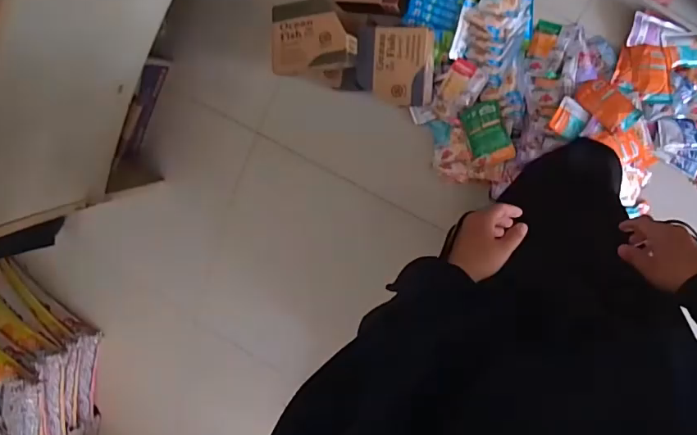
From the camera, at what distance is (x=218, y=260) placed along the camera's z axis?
1311 millimetres

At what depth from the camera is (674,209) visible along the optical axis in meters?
1.005

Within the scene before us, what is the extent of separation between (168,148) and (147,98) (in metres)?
0.153

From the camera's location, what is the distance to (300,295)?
1.266 metres

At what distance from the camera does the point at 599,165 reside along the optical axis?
0.936 metres

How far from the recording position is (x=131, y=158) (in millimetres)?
1366

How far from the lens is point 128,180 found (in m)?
1.384

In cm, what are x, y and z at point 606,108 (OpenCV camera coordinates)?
(53.6, -24.7, 97.3)

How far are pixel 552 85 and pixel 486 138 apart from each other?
0.187 meters

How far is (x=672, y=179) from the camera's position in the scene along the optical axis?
3.259ft

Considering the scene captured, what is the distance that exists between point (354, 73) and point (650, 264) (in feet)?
2.628

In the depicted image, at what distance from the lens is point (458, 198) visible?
1.123m

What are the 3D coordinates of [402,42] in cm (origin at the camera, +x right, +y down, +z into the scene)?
(9.3, -36.2, 101.3)

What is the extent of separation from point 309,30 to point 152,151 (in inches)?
23.48

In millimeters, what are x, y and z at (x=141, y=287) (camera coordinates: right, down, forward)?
(-621, 180, 1389)

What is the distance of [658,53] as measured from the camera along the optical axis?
0.942 meters
